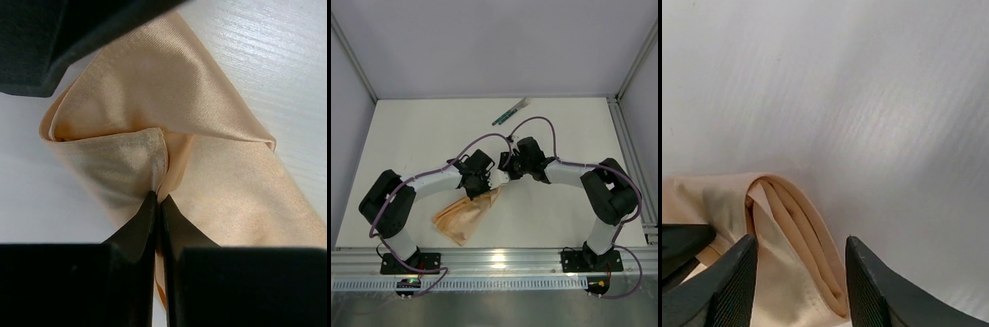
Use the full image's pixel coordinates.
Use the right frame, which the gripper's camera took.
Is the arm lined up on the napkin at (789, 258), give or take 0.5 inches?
no

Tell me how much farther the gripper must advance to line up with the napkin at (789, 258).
Close to 1.2 centimeters.

